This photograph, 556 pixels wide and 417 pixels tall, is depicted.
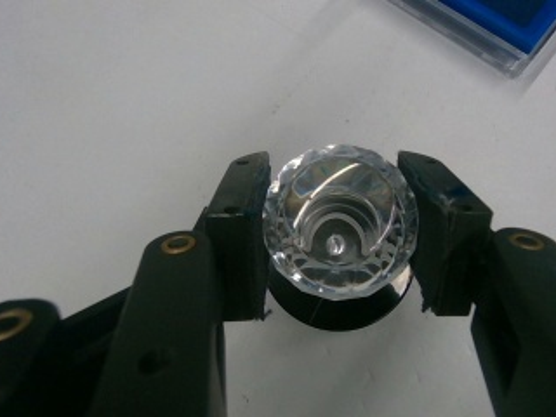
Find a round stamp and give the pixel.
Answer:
[341,219]

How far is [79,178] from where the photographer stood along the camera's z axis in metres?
0.170

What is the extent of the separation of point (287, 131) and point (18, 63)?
0.133 m

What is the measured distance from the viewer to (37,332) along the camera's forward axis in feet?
0.196

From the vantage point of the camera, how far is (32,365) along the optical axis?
55 millimetres

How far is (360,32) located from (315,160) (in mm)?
105

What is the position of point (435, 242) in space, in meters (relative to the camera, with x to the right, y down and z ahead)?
(0.036, 0.008, 0.083)

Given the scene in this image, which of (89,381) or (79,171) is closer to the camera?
(89,381)

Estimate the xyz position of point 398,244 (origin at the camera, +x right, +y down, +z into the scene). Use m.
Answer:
(0.029, 0.009, 0.088)

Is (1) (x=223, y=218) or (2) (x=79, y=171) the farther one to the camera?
(2) (x=79, y=171)

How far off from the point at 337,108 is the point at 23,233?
142 millimetres

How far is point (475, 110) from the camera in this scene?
0.499ft

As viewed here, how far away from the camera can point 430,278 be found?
8.7 centimetres

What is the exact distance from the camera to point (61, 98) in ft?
0.593

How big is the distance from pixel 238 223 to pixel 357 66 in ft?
0.379

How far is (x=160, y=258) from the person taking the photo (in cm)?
7.5

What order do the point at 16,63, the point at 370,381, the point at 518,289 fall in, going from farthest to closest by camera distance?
1. the point at 16,63
2. the point at 370,381
3. the point at 518,289

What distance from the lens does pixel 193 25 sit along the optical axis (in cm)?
18.1
